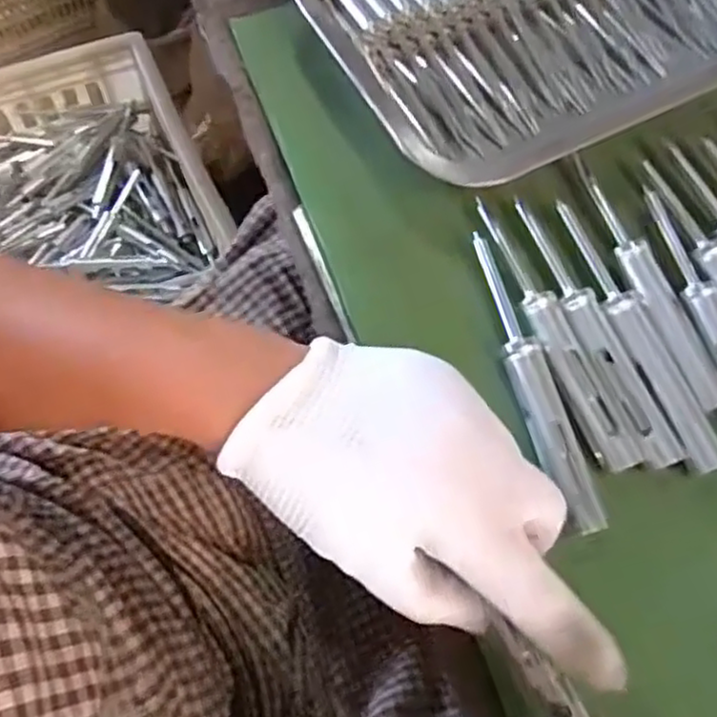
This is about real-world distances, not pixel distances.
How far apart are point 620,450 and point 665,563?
0.06 metres

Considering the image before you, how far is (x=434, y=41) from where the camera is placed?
1.354 feet

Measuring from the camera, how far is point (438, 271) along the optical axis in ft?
1.20

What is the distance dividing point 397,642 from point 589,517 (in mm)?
220

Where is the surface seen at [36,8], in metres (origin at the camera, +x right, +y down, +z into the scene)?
(-0.505, -0.550, 1.036)

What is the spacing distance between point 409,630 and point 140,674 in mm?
224

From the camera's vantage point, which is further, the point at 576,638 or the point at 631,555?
the point at 631,555

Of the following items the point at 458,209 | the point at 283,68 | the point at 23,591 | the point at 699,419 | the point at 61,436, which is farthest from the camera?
the point at 61,436

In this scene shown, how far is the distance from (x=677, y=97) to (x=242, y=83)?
24.1cm

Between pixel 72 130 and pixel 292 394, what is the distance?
27.16 inches

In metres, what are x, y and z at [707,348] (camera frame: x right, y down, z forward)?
(0.165, -0.006, 0.345)

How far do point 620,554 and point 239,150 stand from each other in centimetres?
75.2

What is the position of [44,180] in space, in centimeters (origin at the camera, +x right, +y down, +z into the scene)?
(-35.3, -20.0, 75.7)

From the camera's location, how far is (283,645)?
0.46 m

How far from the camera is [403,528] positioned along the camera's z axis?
9.48 inches

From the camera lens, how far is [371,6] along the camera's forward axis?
390 mm

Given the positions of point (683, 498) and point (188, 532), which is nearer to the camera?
point (683, 498)

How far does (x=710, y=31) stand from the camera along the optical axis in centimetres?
41.3

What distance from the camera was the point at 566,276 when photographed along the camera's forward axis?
0.35 meters

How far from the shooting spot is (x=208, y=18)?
0.42 metres

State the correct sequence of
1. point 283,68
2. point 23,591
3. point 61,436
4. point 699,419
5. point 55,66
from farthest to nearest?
point 55,66
point 61,436
point 283,68
point 699,419
point 23,591

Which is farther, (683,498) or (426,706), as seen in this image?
(426,706)

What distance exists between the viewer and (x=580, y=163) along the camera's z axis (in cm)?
38.2
